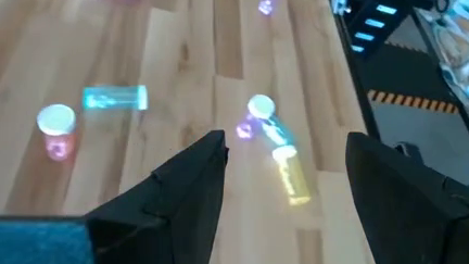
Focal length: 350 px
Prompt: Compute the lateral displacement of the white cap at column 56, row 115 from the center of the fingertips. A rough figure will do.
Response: left: 18 cm

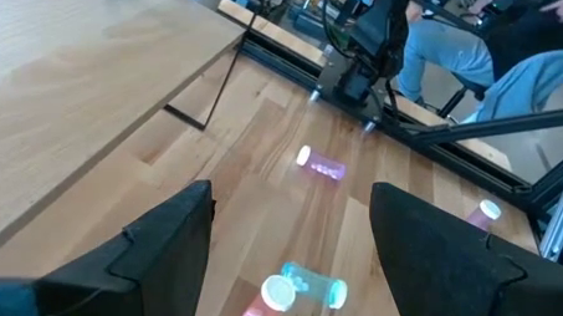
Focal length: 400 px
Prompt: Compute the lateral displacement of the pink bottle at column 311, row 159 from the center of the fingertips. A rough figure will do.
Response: right: 5 cm

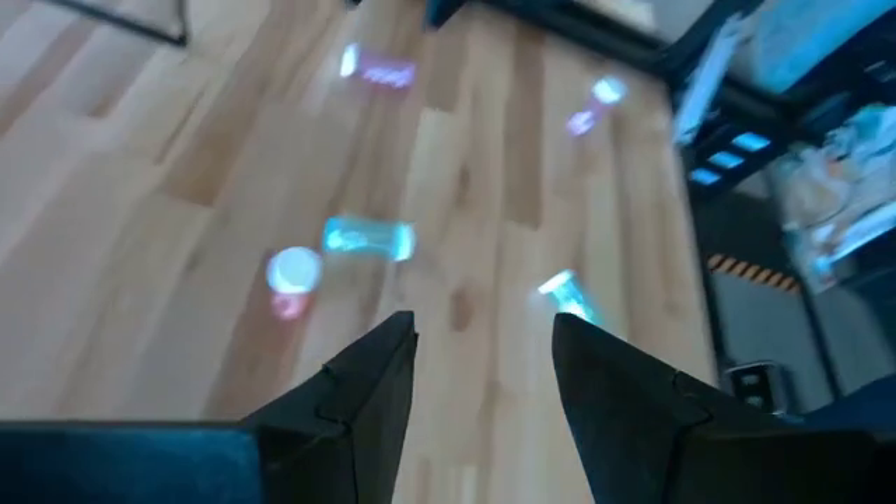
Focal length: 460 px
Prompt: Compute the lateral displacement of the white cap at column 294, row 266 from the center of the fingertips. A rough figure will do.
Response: left: 10 cm

